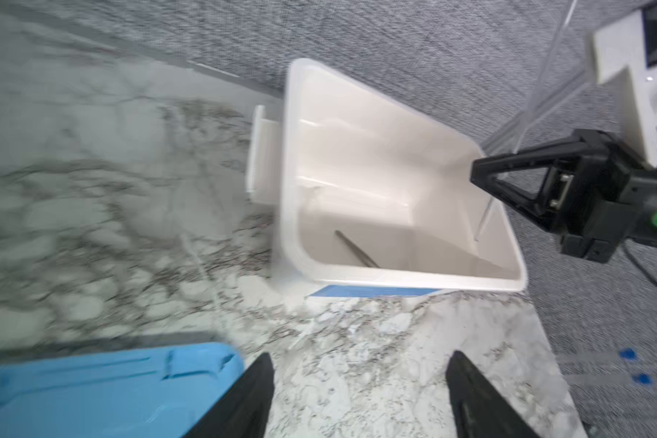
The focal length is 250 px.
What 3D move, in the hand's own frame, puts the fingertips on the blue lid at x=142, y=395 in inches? left: 7.8 / down: 5.7 / forward: 3.1
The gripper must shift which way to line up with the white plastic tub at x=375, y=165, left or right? right
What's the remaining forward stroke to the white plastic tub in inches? 14.3
